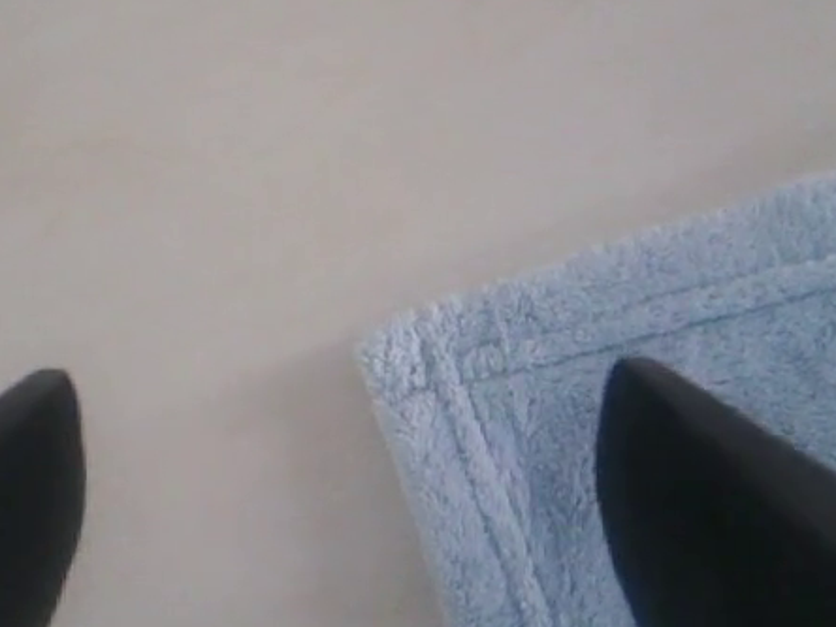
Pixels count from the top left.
How far left or right should I steer the arm to line up with the towel at <797, 302>? Use m. Answer: 0.100m to the right
Estimate how much forward motion is left before the fingertips draw level with the towel at <797, 302>. Use m. Answer: approximately 0.087m
